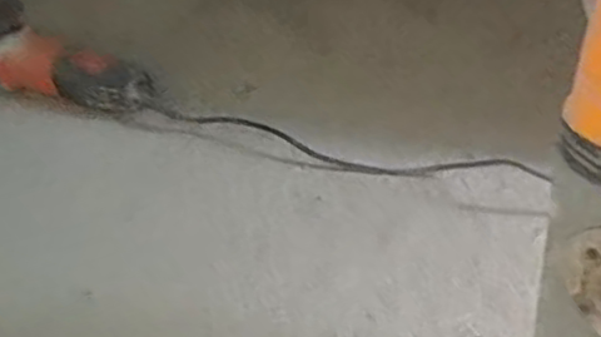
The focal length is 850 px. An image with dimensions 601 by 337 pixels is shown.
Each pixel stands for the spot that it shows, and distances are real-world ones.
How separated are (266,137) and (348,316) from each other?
0.25 meters

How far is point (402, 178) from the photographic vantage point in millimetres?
816

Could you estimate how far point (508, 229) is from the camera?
29.16 inches

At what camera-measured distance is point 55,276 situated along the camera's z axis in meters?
0.78

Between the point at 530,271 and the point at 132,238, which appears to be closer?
the point at 530,271

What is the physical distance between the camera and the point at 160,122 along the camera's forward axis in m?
0.94

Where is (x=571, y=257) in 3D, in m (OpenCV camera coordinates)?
(0.077, 0.025, 0.239)

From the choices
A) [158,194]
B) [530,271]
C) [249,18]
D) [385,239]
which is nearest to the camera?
[530,271]

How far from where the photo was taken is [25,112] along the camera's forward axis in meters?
0.97

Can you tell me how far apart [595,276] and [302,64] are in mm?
806

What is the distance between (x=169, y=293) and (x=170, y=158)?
0.666 feet

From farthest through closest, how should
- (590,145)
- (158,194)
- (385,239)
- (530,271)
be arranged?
(158,194) > (385,239) > (530,271) > (590,145)

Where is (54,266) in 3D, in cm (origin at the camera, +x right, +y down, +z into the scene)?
(-22.4, 8.9, 78.1)

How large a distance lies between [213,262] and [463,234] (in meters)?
0.22

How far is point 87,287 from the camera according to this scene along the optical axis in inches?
30.04

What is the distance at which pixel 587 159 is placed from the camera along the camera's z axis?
0.23 m

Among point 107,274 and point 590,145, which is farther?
point 107,274

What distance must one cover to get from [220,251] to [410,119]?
0.951 feet

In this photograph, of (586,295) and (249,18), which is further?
(249,18)

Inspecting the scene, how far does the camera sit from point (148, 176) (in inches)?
34.57

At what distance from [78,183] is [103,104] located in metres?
0.12

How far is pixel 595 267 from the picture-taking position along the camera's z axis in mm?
235

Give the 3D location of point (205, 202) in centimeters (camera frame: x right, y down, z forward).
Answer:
(-9.1, 3.3, 82.2)
